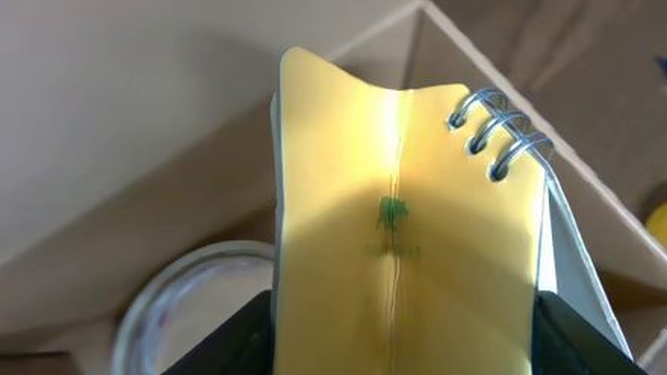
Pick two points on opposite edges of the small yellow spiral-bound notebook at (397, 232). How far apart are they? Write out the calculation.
Real span: about 4.7 cm
Endpoints: (278, 232), (540, 233)
Apparent span = sqrt((540 - 278)^2 + (233 - 232)^2) = 262 px
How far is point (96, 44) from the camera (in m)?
0.172
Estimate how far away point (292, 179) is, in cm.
8.8
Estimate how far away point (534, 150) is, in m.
0.099
